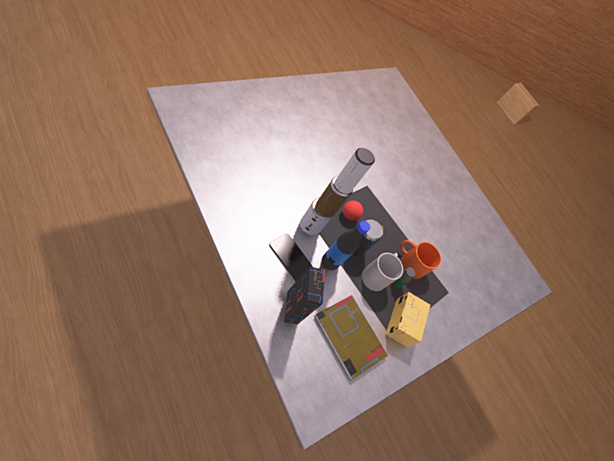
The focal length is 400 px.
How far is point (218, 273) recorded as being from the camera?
1.932 metres

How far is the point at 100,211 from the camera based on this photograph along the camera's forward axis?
187.4cm

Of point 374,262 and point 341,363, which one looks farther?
point 374,262

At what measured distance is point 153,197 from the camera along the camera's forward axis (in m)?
2.001

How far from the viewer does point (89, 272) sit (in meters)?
1.733

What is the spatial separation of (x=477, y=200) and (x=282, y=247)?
88.0 cm

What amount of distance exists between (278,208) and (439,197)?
661 millimetres

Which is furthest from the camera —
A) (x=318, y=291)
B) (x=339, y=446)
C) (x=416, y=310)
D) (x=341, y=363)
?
(x=339, y=446)

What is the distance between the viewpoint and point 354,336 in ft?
3.686

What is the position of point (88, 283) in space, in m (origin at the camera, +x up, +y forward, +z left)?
(-0.224, 1.712, 0.932)

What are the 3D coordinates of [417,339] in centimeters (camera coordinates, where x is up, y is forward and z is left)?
(-30.7, 112.6, -31.1)

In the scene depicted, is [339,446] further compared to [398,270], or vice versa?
[339,446]

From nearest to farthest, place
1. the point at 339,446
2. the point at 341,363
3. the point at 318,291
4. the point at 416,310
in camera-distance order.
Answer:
1. the point at 318,291
2. the point at 341,363
3. the point at 416,310
4. the point at 339,446

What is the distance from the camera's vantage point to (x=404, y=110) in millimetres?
1720

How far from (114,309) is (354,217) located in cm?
111.7

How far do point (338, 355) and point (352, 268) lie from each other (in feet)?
0.909

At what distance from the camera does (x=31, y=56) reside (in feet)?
7.006

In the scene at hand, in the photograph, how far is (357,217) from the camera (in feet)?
4.230

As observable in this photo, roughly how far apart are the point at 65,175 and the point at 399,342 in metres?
1.691

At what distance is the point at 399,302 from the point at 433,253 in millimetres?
211

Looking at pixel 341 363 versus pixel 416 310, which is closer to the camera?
pixel 341 363

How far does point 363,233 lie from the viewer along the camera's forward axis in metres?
1.044

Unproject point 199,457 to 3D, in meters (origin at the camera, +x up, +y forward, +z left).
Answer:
(-0.881, 1.557, 0.419)
